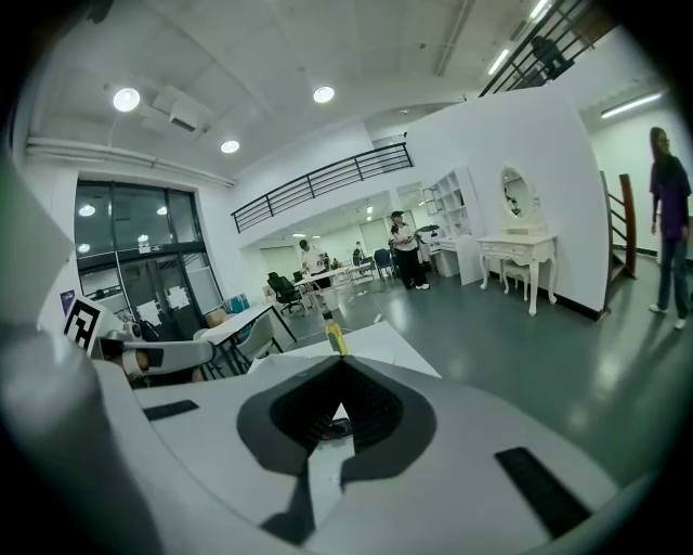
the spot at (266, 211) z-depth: 490.5 cm
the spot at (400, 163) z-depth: 398.8 cm
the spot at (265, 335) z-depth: 157.2 cm
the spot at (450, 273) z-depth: 287.1 cm
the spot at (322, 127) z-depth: 393.5 cm
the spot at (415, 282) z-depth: 305.0 cm
